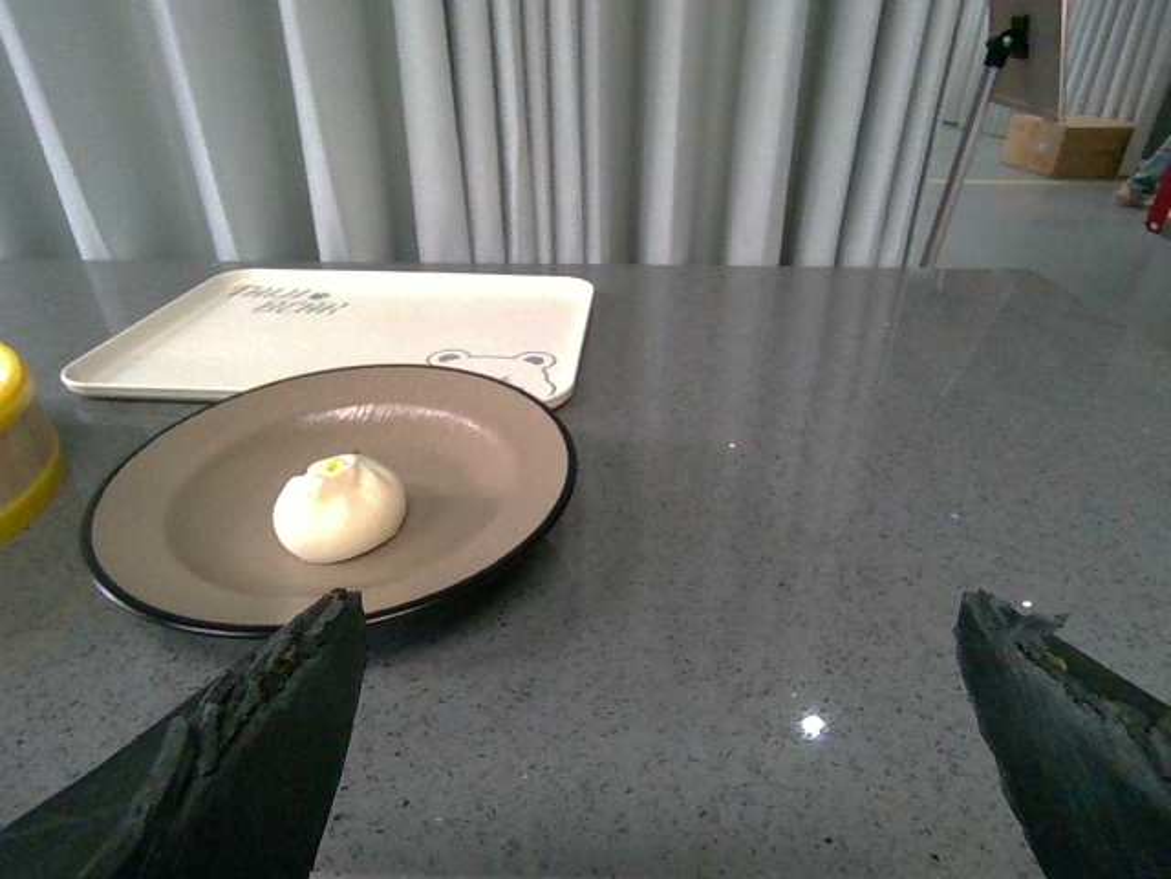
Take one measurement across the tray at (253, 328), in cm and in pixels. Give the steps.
True span: about 37.3 cm
Edges: (122, 333), (583, 340)
Apparent span = sqrt((583 - 122)^2 + (340 - 333)^2) = 461 px
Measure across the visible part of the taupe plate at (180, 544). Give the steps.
True span: about 21.6 cm
Edges: (82, 526), (575, 469)
Apparent span = sqrt((575 - 82)^2 + (526 - 469)^2) = 496 px
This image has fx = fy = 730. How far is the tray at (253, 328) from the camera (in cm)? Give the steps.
Distance from the camera = focal length * true span / apparent span = 730 * 37.3 / 461 = 59.1 cm
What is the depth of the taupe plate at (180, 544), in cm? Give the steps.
Distance from the camera = focal length * true span / apparent span = 730 * 21.6 / 496 = 31.8 cm
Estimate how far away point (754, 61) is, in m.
0.693
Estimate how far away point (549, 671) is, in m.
0.299
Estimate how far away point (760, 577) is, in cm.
35.0
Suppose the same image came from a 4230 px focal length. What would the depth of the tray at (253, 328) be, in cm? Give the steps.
Distance from the camera = focal length * true span / apparent span = 4230 * 37.3 / 461 = 342.3 cm
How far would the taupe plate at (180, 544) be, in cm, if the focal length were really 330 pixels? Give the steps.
Distance from the camera = focal length * true span / apparent span = 330 * 21.6 / 496 = 14.4 cm
